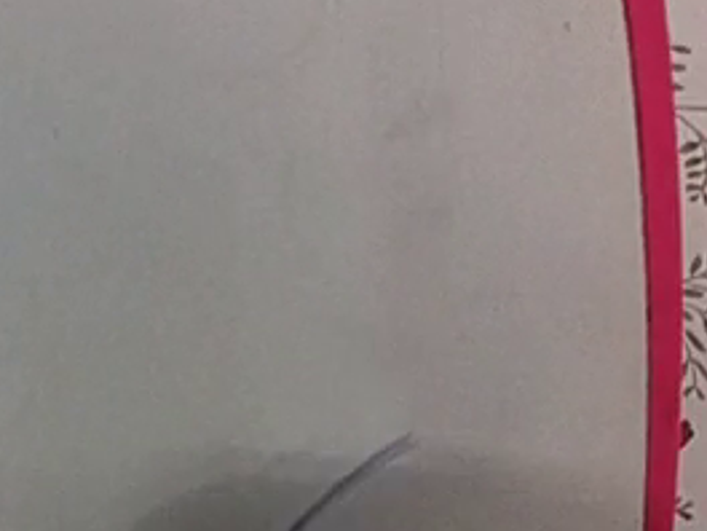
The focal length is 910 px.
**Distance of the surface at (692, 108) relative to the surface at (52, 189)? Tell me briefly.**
Just about 0.228 metres.

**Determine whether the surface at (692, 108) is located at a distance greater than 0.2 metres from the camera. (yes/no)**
Yes.

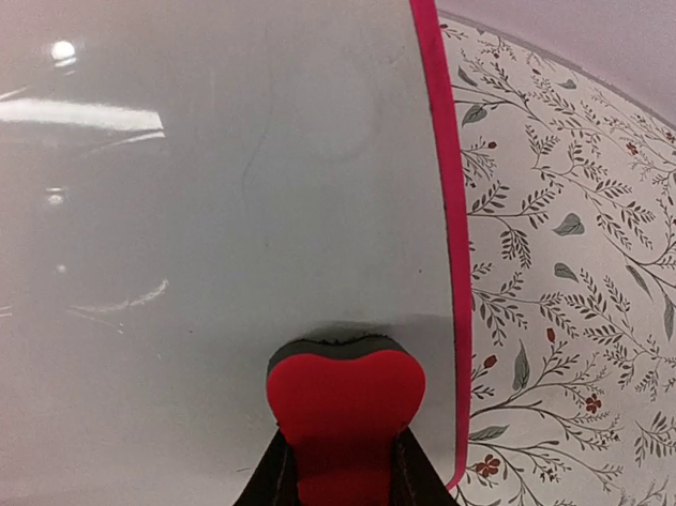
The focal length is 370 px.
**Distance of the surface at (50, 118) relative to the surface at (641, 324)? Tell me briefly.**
Just about 0.348 metres.

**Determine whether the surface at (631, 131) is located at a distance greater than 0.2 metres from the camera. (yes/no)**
Yes.

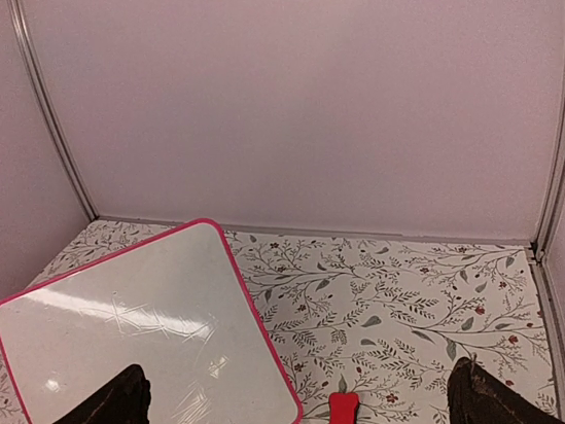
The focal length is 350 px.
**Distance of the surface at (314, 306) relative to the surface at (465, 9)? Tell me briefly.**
Just about 0.524 metres.

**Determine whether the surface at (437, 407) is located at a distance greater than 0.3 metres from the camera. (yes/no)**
Yes.

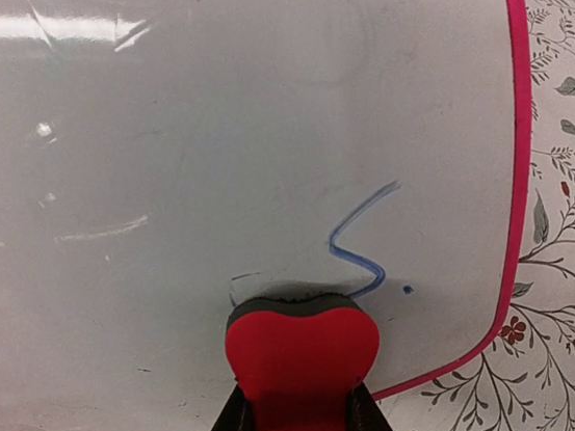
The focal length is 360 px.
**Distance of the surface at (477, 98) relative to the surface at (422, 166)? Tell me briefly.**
Just about 0.023 metres.

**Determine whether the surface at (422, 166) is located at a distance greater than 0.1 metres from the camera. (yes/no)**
No.

